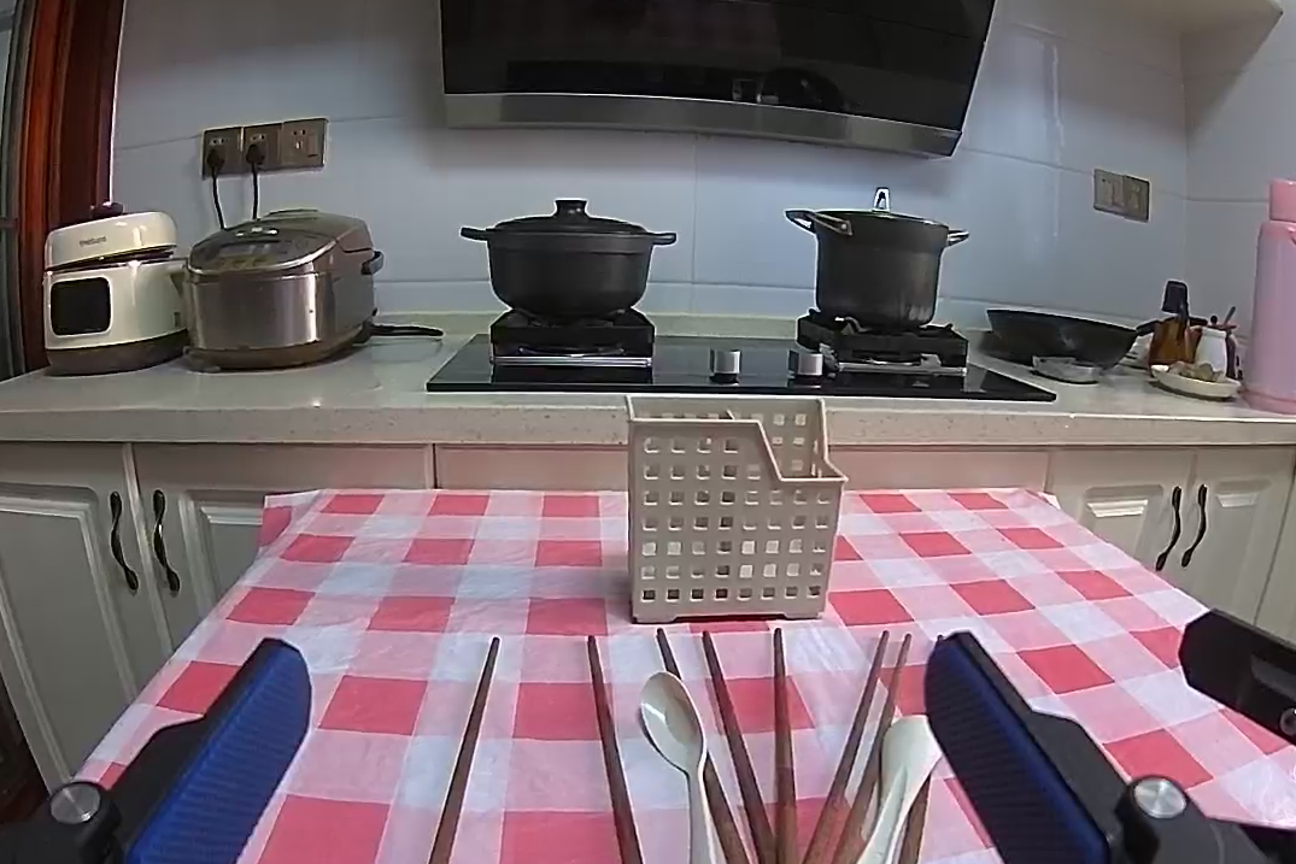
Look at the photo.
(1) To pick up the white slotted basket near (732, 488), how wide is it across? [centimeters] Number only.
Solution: 14.3
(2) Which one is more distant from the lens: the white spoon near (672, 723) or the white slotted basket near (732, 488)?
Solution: white slotted basket
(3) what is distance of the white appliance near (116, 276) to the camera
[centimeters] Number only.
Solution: 89.5
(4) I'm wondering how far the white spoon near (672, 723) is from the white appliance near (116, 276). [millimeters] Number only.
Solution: 998
